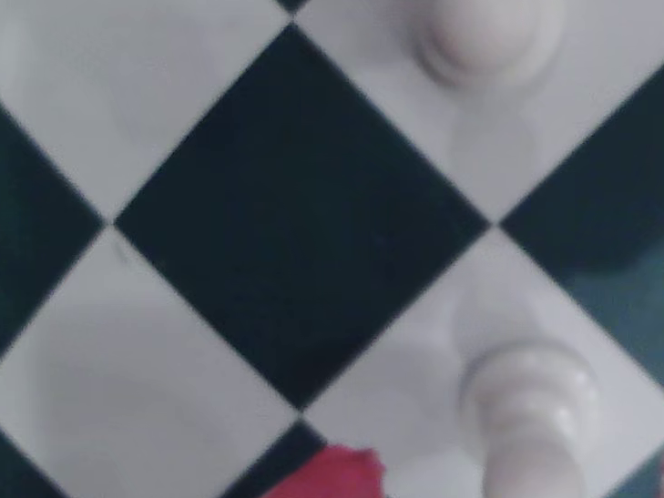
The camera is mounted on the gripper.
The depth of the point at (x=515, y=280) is 14 cm.
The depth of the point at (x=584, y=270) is 14 cm.
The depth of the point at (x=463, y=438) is 15 cm.
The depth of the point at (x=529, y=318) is 14 cm.
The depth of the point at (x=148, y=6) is 14 cm.
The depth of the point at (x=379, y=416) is 15 cm.
